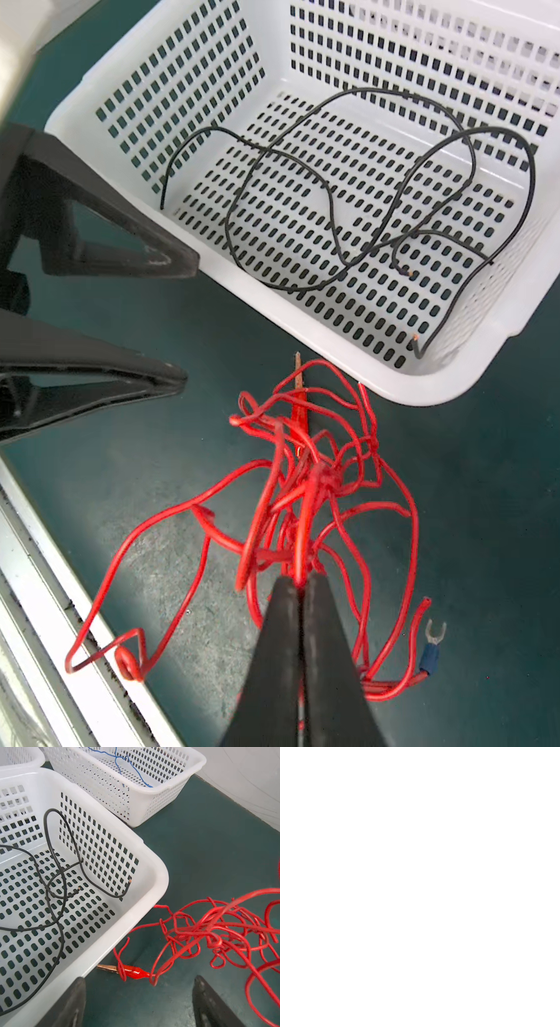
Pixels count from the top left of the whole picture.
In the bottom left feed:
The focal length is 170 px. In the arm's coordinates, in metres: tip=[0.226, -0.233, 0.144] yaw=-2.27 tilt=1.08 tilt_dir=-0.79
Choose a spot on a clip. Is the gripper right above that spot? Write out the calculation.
Clip: at (135, 971)
Going straight down, the gripper lands at: (116, 1003)
Gap right in the image ≈ 0.023 m
Gap up in the image ≈ 0.034 m
Image right, in the arm's axes = (cos(yaw), sin(yaw)) = (cos(-2.27), sin(-2.27)) = (-0.644, -0.765)
Image up, in the arm's axes = (-sin(yaw), cos(yaw)) = (0.765, -0.644)
Move = gap right · image right + gap up · image up = 0.023 · (-0.644, -0.765) + 0.034 · (0.765, -0.644) = (0.011, -0.039) m
Target = tip + move = (0.226, -0.233) + (0.011, -0.039) = (0.237, -0.272) m
Length of the move = √(0.011² + (-0.039)²) = 0.041 m
Lined up (within 0.02 m)? 0.041 ≥ 0.02, so no
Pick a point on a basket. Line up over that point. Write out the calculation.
Basket: at (159, 872)
Going straight down, the gripper lands at: (116, 1003)
Gap right in the image ≈ 0.032 m
Gap up in the image ≈ 0.111 m
Image right, in the arm's axes = (cos(yaw), sin(yaw)) = (cos(-2.27), sin(-2.27)) = (-0.644, -0.765)
Image up, in the arm's axes = (-sin(yaw), cos(yaw)) = (0.765, -0.644)
Move = gap right · image right + gap up · image up = 0.032 · (-0.644, -0.765) + 0.111 · (0.765, -0.644) = (0.064, -0.096) m
Target = tip + move = (0.226, -0.233) + (0.064, -0.096) = (0.290, -0.329) m
Length of the move = √(0.064² + (-0.096)²) = 0.115 m
Lined up before moving (within 0.02 m)? 0.115 ≥ 0.02, so no
